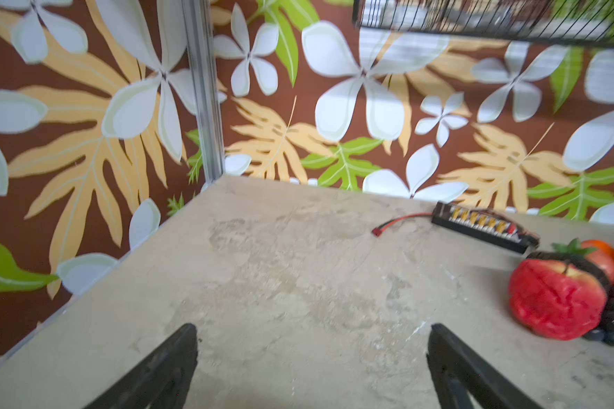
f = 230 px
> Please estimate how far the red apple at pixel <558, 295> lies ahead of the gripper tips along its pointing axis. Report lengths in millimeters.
Around 104 mm.
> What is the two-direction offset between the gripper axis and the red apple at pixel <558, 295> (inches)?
Right by 9.5 in; down by 3.5 in.
